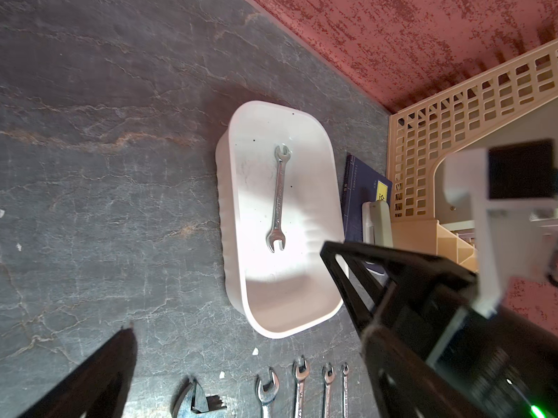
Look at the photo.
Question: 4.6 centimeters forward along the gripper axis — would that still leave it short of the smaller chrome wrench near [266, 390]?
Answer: Yes.

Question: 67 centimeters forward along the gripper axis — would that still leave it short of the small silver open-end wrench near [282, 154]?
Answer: No.

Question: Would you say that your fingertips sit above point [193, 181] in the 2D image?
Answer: No.

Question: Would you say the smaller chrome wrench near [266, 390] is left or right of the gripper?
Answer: right

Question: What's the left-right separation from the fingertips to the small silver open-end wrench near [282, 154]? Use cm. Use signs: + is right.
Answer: 4.9

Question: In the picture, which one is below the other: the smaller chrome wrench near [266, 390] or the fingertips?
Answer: The smaller chrome wrench near [266, 390].

